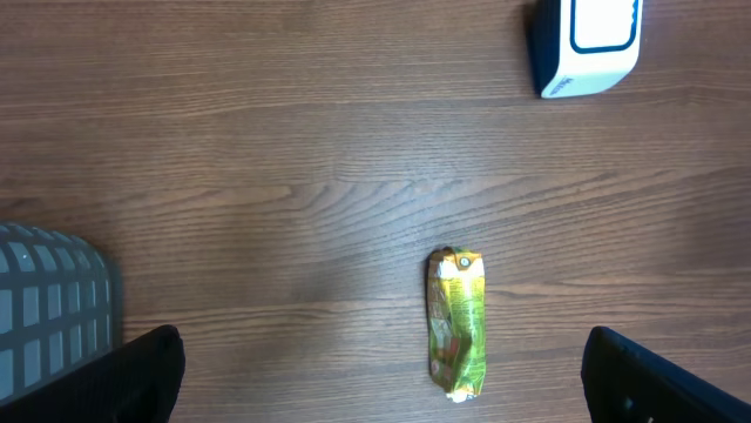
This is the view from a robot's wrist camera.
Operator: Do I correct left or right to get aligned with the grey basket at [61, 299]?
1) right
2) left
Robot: 2
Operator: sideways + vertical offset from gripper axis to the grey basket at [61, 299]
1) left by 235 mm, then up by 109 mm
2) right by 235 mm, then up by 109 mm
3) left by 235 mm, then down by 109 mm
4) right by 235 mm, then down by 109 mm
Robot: 3
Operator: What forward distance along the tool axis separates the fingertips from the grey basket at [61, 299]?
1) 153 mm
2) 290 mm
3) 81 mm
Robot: 1
